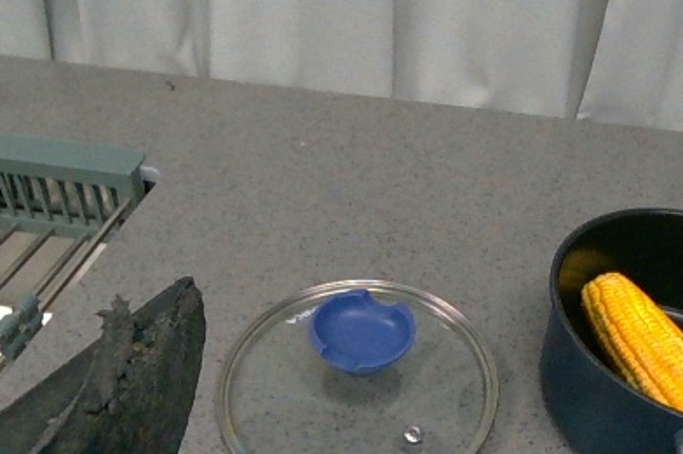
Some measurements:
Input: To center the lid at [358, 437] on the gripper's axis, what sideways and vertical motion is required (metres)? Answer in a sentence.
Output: It's 0.047 m left and 0.256 m down in the gripper's frame.
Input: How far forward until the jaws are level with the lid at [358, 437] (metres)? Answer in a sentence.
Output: Only counting the approach direction, the lid at [358, 437] is forward of the fingertip plane by 0.187 m.
